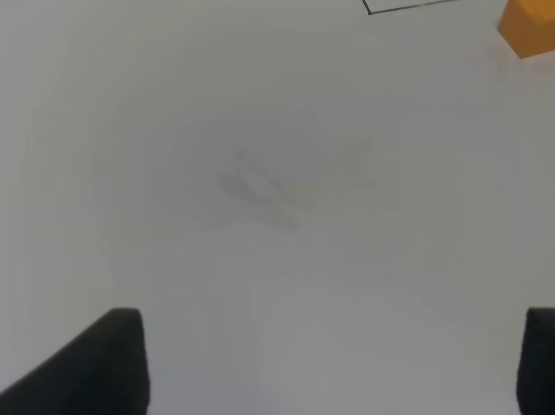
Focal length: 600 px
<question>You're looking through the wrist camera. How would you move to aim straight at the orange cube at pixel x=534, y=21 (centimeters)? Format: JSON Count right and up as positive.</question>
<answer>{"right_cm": 16.4, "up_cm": 0.6}</answer>
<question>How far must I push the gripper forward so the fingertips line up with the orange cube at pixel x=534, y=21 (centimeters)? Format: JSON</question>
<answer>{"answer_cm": 37.9}</answer>
